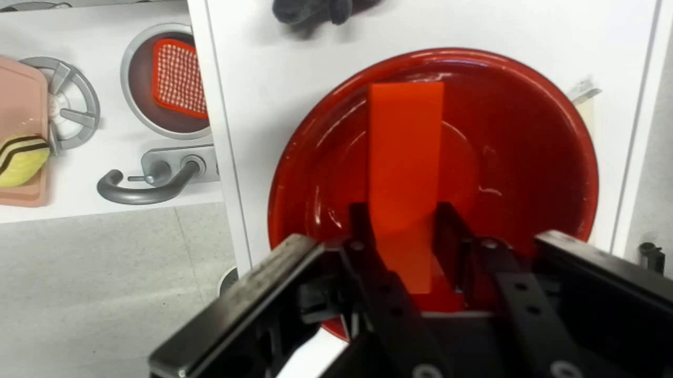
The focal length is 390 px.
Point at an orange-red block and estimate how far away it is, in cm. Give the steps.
Pixel: (405, 153)
Edge pixels: (369, 188), (438, 188)
Size in the image = 438 − 369 = 69 px
True size ≈ 2.9 cm
Distance from the camera = focal length × true size / size in the image = 390 × 2.9 / 69 = 16.4 cm
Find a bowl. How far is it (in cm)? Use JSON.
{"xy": [526, 136], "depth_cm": 18.5}
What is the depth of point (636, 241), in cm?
127.5
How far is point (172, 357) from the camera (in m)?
0.081
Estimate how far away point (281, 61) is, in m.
0.205
